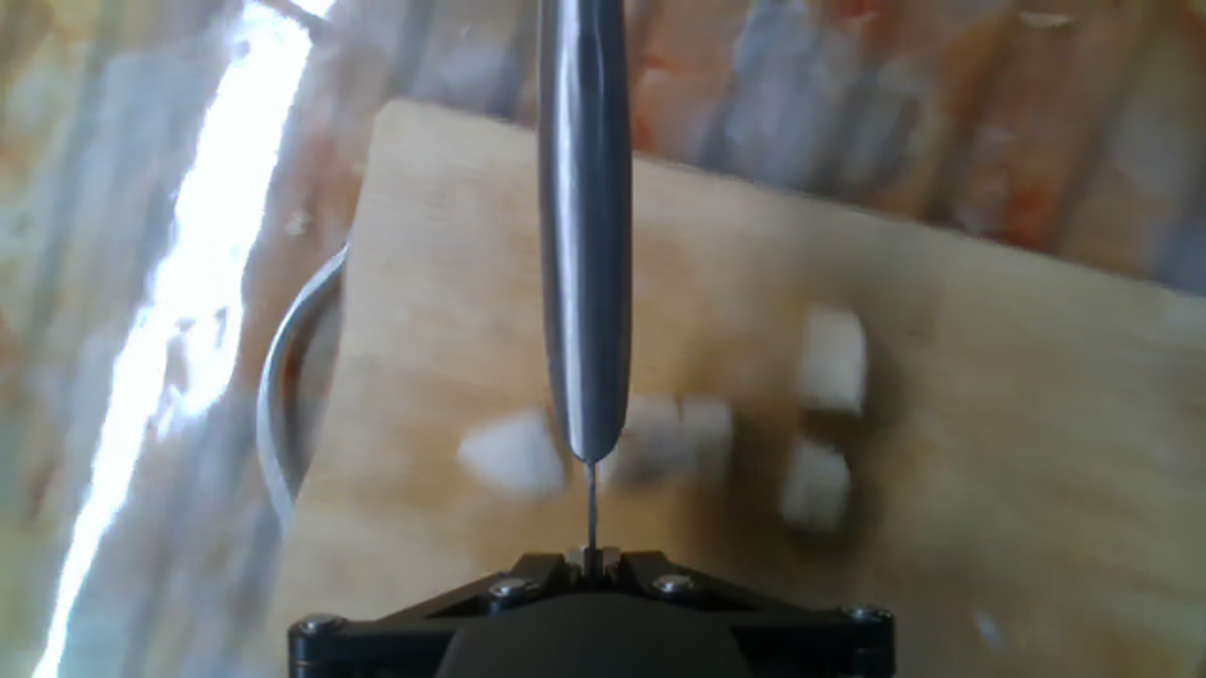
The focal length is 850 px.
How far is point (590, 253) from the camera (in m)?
0.149
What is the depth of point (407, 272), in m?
0.310
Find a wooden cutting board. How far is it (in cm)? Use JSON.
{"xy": [1024, 539], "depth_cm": 29.3}
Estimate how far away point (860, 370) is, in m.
0.292
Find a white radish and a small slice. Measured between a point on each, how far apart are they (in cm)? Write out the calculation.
White radish: at (831, 377), depth ≈ 29.3 cm
Small slice: at (509, 449), depth ≈ 31.2 cm
Gap across the image ≈ 11.7 cm
Depth gap = 31.2 − 29.3 = 1.9 cm
Total distance = √(gap across the image² + depth gap²) = √(11.7² + 1.9²) = 11.9 cm
